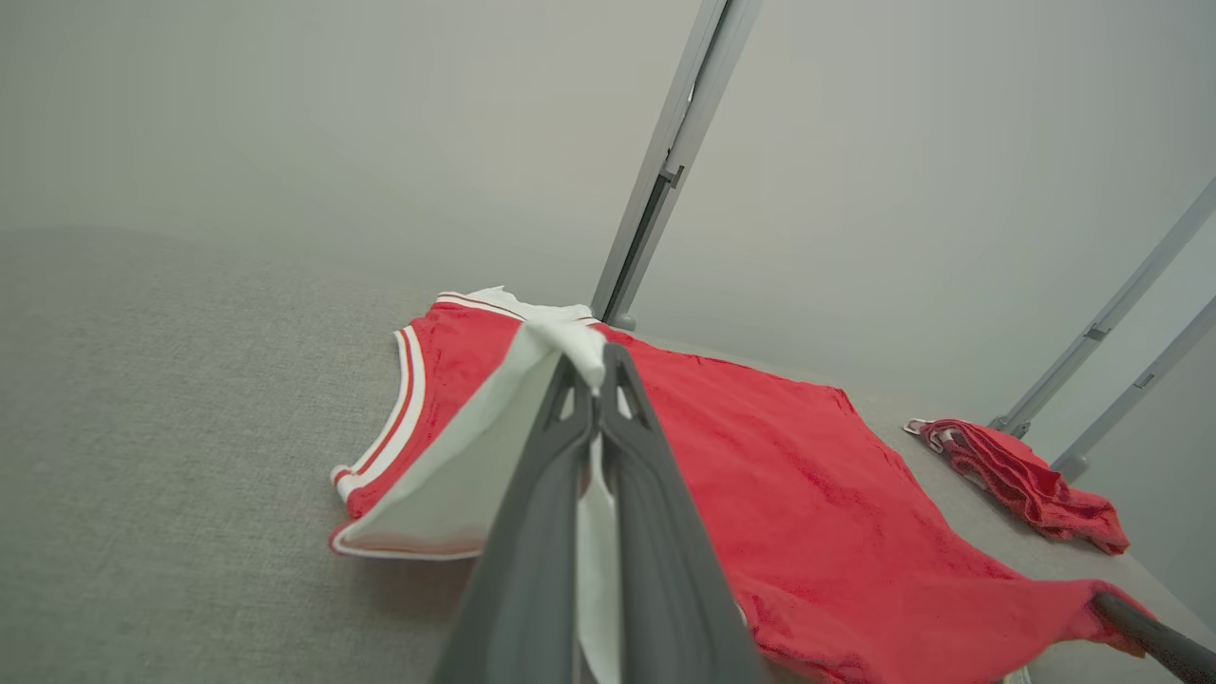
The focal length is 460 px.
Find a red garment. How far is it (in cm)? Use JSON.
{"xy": [1066, 511], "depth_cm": 38.8}
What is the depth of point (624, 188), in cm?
69.8
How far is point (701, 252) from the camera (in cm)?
77.8
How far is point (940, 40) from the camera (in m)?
0.649
